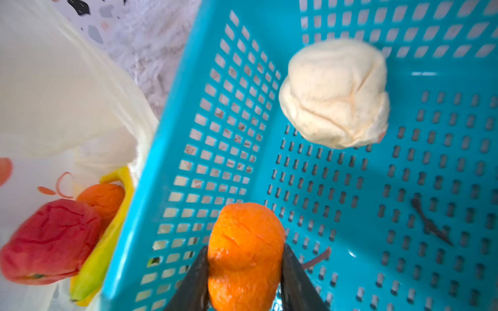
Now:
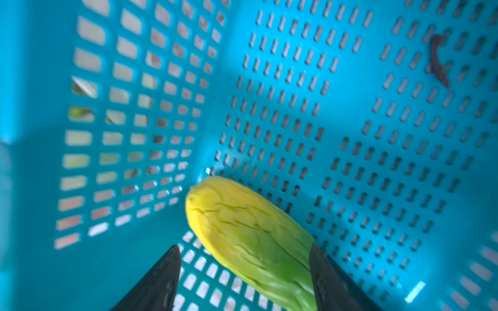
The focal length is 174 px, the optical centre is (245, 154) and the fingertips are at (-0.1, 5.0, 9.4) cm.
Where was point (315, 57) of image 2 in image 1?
[320, 208]
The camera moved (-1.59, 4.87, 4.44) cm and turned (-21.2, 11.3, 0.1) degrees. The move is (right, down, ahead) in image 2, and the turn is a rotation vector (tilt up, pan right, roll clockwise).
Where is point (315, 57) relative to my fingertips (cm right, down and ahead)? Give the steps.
Match in image 1: (320, 208)
Lens distortion: small, but non-square pixels can throw off triangulation
Depth by eye ≈ 12.4 cm
Right of the camera ≈ 5.0 cm
Down from the camera ≈ -6.5 cm
Offset = (right, down, depth) − fingertips = (5.0, -6.5, 12.4) − (-0.1, 5.0, 9.4) = (5.1, -11.5, 3.0) cm
Would the fingertips close on that exact spot? no
